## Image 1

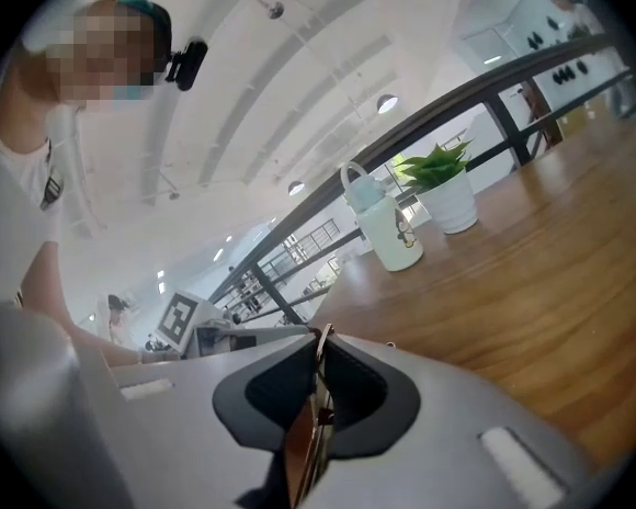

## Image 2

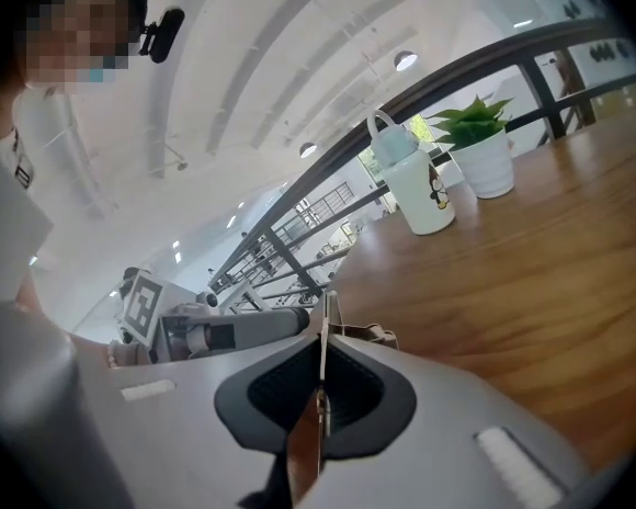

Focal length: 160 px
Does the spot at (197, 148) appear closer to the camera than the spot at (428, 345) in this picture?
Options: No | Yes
No
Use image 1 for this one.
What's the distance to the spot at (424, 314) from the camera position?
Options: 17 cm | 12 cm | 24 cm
17 cm
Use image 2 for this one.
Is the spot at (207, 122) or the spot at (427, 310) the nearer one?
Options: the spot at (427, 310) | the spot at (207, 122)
the spot at (427, 310)
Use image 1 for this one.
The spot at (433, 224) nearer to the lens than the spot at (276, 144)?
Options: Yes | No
Yes
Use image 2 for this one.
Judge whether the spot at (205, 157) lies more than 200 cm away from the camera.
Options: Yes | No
Yes
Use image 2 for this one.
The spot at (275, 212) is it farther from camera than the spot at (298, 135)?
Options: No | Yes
No
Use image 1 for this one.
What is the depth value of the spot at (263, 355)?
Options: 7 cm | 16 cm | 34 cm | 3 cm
7 cm
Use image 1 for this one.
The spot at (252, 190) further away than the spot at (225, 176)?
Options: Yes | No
Yes
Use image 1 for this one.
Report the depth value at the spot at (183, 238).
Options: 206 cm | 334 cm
334 cm
